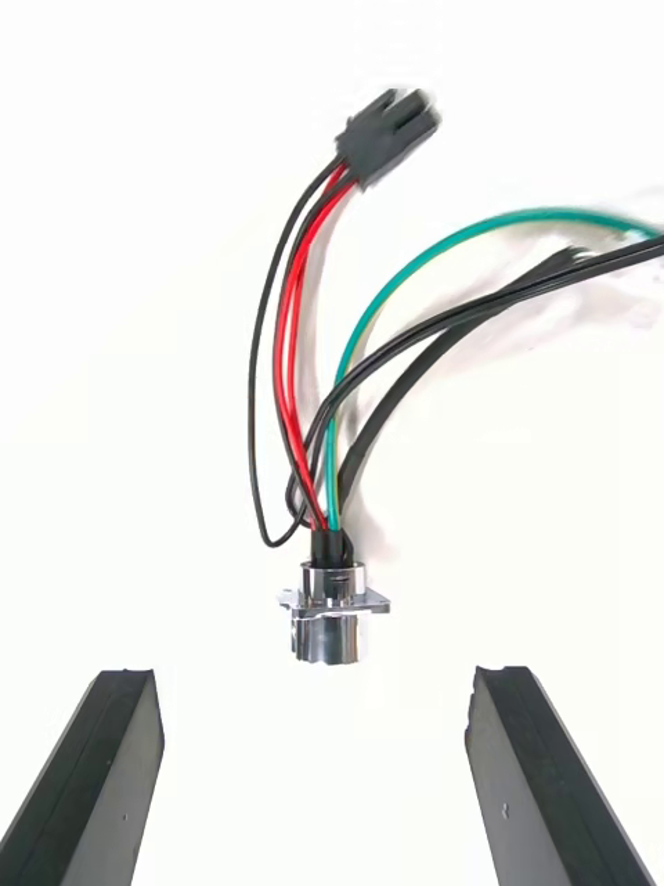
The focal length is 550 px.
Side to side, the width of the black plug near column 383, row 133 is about fifteen millimetres.
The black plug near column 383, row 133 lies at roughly one hundred thirty-two millimetres from the camera.
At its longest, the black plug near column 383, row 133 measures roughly twenty-five millimetres.
